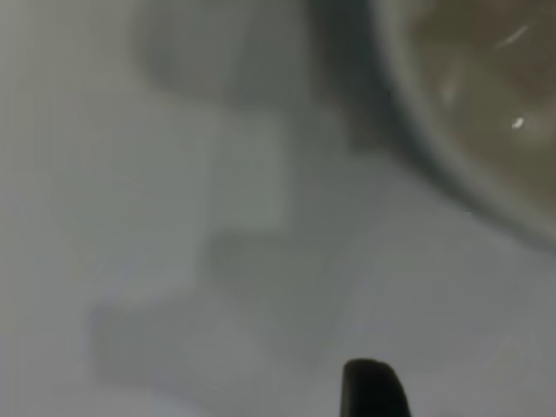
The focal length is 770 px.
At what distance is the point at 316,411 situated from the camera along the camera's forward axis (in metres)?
0.212

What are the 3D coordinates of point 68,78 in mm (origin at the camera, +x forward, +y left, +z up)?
(189, 51, 32)

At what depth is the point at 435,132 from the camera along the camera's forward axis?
0.630ft

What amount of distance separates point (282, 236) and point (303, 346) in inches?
1.24

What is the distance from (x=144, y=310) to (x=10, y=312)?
0.119 ft

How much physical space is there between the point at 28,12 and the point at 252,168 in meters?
0.065

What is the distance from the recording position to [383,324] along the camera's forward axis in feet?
0.674

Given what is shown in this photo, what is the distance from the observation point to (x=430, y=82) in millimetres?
188

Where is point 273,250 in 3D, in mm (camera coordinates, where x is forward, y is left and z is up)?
(200, 1, -11)

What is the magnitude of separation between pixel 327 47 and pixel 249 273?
0.060 metres

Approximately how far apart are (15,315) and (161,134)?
0.211 feet

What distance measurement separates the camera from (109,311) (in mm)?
205

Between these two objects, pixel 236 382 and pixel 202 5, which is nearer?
pixel 202 5

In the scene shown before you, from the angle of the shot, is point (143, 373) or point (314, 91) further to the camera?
point (143, 373)

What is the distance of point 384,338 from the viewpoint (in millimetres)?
207

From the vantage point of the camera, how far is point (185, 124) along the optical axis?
19.2cm

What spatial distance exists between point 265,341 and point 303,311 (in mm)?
13

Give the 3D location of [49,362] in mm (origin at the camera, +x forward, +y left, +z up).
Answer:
(209, 63, -42)

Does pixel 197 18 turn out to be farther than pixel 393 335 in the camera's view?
No

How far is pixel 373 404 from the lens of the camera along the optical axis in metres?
0.109

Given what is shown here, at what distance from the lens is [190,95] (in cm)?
19.0
